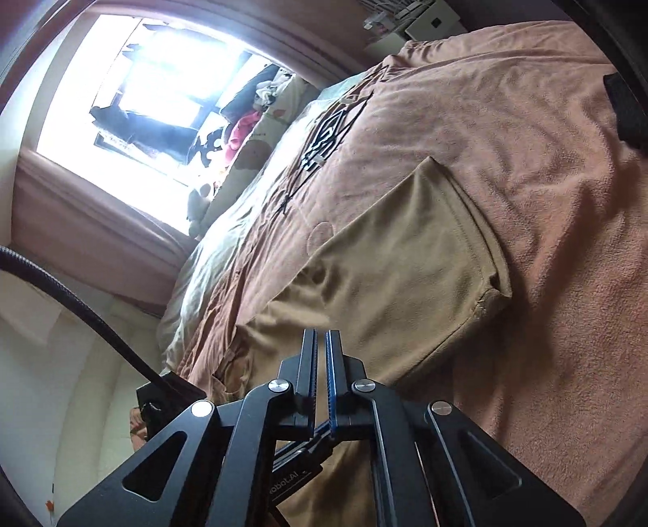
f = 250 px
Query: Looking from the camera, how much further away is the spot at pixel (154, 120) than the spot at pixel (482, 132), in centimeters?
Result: 100.6 cm.
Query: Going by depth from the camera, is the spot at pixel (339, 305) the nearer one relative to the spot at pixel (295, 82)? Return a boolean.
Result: True
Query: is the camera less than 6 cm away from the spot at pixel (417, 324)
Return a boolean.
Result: False
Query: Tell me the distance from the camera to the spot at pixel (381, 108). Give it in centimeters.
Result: 32.2 cm.
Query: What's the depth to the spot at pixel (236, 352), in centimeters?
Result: 35.2 cm.
